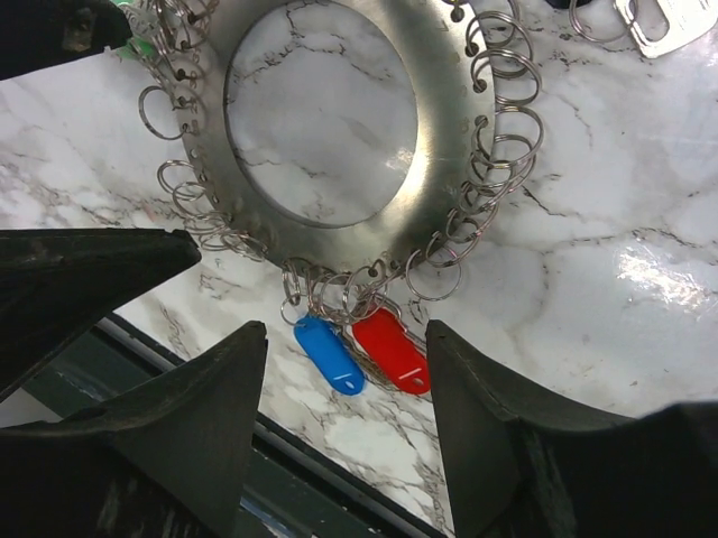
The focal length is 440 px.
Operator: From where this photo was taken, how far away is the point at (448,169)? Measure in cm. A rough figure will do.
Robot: 16 centimeters
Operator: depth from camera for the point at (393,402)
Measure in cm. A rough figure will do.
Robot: 22 centimeters
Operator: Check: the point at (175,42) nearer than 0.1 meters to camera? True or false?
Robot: False
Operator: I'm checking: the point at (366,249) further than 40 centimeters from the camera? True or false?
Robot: False
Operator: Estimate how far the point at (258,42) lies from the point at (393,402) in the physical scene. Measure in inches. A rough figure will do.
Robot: 7 inches
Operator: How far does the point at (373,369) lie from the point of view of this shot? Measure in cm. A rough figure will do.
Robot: 22 centimeters
